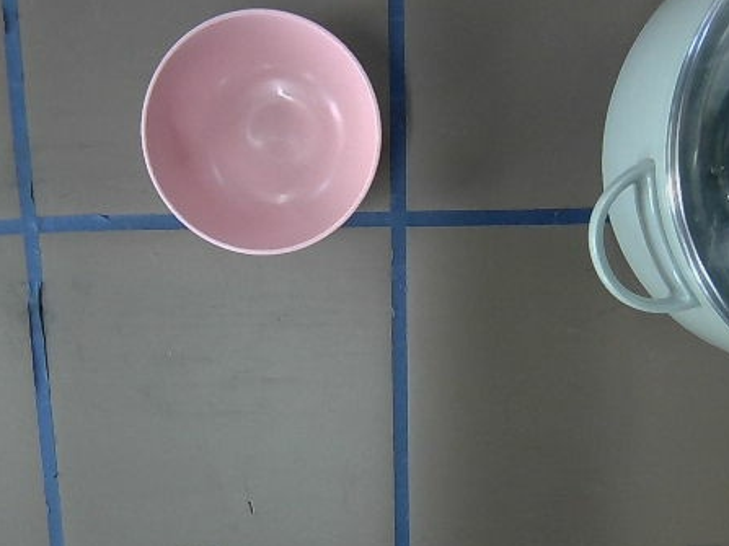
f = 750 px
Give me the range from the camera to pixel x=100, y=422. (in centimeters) 51.4 cm
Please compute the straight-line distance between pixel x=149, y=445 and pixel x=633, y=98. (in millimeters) 374 mm
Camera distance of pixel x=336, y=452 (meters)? 0.502 m
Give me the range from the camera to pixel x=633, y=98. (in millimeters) 387 mm
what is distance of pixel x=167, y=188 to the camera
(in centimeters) 43.4 cm
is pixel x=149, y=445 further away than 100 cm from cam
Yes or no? no
